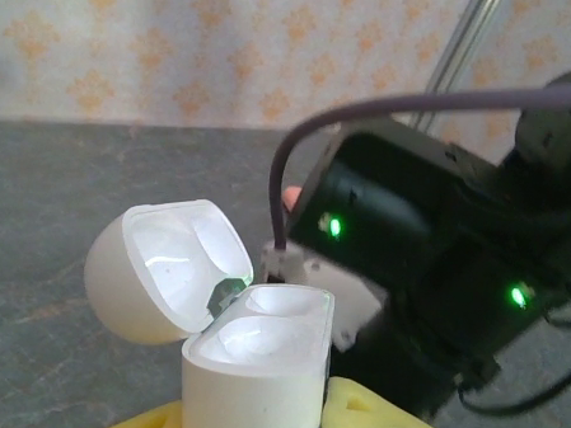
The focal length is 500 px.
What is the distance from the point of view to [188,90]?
0.690 m

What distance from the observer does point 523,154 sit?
0.775ft

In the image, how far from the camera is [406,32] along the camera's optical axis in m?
0.855

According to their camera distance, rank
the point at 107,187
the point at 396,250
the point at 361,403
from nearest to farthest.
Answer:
the point at 361,403, the point at 396,250, the point at 107,187

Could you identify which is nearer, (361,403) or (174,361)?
(361,403)

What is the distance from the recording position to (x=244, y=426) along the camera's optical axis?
0.064 metres

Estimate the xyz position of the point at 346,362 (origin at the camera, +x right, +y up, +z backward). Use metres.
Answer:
(0.034, -0.083, -0.278)

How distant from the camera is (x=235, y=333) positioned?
0.078 metres

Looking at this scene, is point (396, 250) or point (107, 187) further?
point (107, 187)

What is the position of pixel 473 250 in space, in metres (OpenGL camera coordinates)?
(0.082, -0.016, -0.225)

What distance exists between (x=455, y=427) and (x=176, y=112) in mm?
520

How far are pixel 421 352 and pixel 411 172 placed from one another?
0.307ft

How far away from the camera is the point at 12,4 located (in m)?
0.513

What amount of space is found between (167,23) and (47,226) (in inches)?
12.46

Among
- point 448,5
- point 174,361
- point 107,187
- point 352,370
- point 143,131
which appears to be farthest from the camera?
point 448,5

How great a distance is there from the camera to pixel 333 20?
761mm

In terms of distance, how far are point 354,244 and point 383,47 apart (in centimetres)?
70.1

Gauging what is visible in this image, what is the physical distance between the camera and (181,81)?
0.676 m

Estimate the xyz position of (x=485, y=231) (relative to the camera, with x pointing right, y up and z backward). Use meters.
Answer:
(0.083, -0.008, -0.217)

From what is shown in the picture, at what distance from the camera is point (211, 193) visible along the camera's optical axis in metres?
0.575

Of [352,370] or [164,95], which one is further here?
[164,95]

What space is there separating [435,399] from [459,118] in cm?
77.8

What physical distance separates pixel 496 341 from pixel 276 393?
0.654ft
